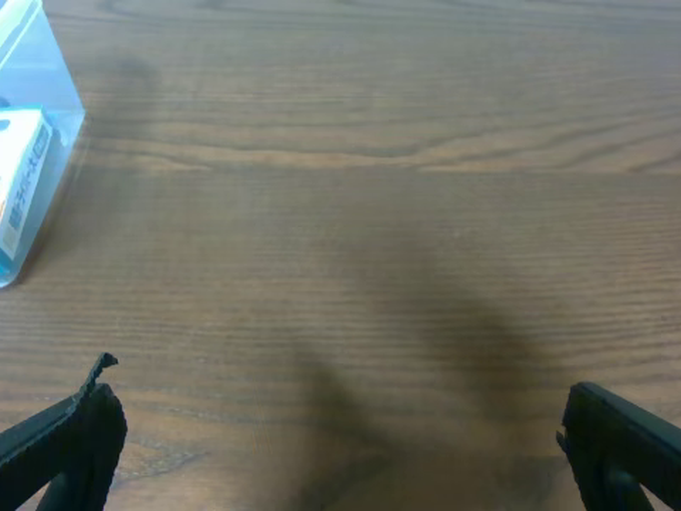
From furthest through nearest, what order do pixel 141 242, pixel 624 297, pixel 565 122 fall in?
pixel 565 122
pixel 141 242
pixel 624 297

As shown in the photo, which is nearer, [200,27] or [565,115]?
[565,115]

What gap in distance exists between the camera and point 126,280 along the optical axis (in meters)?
0.254

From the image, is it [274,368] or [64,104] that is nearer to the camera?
[274,368]

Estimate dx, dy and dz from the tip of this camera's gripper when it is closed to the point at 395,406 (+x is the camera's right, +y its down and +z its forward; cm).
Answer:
(2.6, 3.5, 11.7)

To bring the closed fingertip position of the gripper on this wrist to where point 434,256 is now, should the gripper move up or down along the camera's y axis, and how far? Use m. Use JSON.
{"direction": "up", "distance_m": 0.034}

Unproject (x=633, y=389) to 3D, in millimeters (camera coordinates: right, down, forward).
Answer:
(139, 63, 217)

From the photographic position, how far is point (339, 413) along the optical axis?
210mm

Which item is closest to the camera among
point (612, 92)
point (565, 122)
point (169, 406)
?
point (169, 406)

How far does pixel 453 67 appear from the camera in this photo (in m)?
0.387

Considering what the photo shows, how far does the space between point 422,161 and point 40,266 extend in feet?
0.801

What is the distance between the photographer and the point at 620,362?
0.739ft

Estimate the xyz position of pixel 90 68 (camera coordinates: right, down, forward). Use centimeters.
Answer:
(-21.3, -15.9, 38.7)

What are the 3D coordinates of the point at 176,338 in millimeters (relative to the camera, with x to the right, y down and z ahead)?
(-83, 42, 233)

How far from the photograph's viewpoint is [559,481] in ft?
0.632

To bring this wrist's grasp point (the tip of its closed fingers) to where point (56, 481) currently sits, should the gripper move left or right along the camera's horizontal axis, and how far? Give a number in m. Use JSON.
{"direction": "left", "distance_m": 0.050}

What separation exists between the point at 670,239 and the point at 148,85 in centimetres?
38.8

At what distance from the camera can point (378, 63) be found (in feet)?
1.281

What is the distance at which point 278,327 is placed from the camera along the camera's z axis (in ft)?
0.778

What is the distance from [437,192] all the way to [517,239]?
58mm

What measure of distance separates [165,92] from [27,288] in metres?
0.189

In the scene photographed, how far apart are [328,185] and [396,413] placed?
6.00 inches

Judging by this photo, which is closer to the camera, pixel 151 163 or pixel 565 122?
pixel 151 163

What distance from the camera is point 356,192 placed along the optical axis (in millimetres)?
297

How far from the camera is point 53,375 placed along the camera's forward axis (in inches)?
8.68

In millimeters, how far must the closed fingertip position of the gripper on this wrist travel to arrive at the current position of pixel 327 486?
115

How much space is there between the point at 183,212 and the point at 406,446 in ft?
0.617
